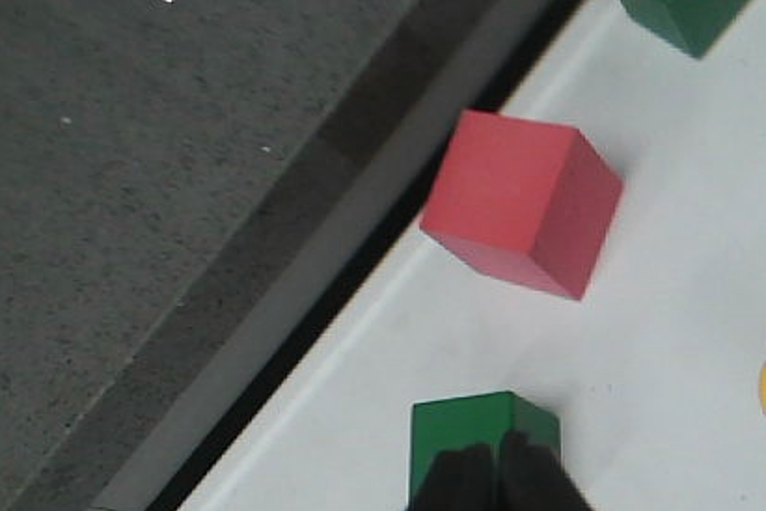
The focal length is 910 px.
Side to side, the width of the pink cube at pixel column 520, row 204 is about 81 mm.
The distance between the camera and the pink cube at pixel column 520, row 204 comes out to 383 mm.
